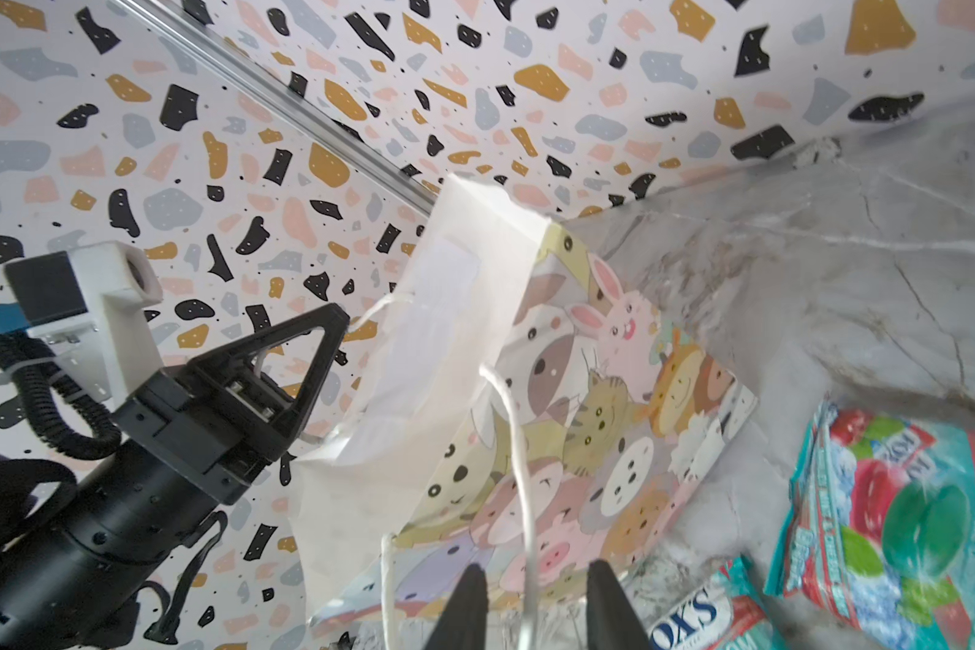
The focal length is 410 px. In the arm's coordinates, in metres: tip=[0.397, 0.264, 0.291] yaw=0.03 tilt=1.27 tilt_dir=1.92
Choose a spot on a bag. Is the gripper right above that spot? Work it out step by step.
Bag: pixel (959, 539)
Going straight down, the gripper lands at: (856, 648)
Offset right in the picture ≈ 0.070 m
Offset up in the picture ≈ 0.038 m
Picture right, in the arm's axes = (cos(yaw), sin(yaw)) = (cos(0.03), sin(0.03)) = (1.000, 0.030)
Picture up, in the arm's axes = (-sin(yaw), cos(yaw)) = (-0.030, 1.000)
Move = offset right × picture right + offset up × picture up = 0.070 × (1.000, 0.030) + 0.038 × (-0.030, 1.000) = (0.069, 0.040) m
Goal = tip + move = (0.397, 0.264) + (0.069, 0.040) = (0.466, 0.304) m
Distance to move = √(0.069² + 0.040²) = 0.080 m
Lined up (within 0.02 m)? 0.080 ≥ 0.02, so no
